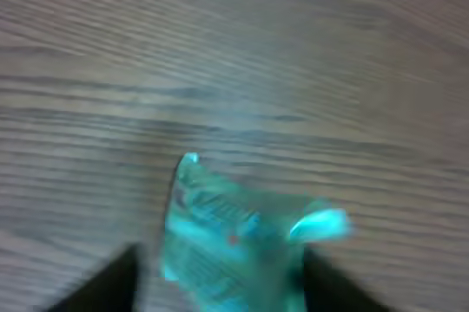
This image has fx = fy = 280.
I need to move sideways to line up with the teal wipes packet, and the move is 0.6 in right.
The z-distance from the camera to the teal wipes packet is 7.5 in.
